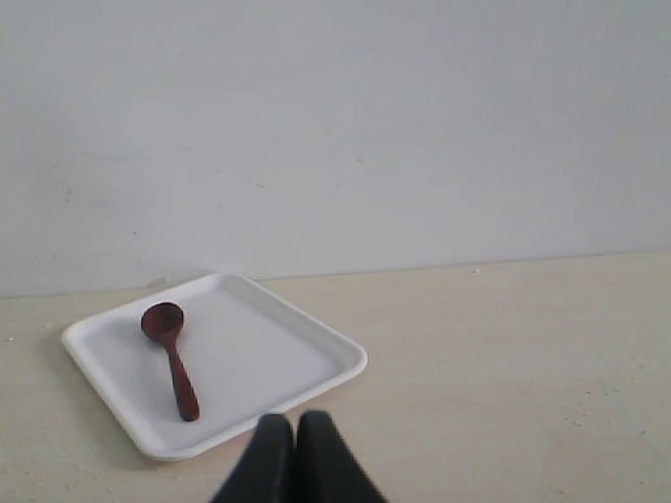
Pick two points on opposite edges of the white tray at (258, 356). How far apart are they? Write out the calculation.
Real size ≈ 19.3 cm
Edges: (108, 403), (297, 308)
Size in the image = √((297 − 108)² + (403 − 308)²) = 212 px
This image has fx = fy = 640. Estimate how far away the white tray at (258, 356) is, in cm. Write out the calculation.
Distance from the camera = focal length × real size ÷ size in the image = 640 × 19.3 ÷ 212 = 58.3 cm
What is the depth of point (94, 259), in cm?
70.3
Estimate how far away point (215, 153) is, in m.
0.642
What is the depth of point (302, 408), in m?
0.484
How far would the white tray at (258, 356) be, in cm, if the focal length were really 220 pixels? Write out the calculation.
Distance from the camera = focal length × real size ÷ size in the image = 220 × 19.3 ÷ 212 = 20.0 cm
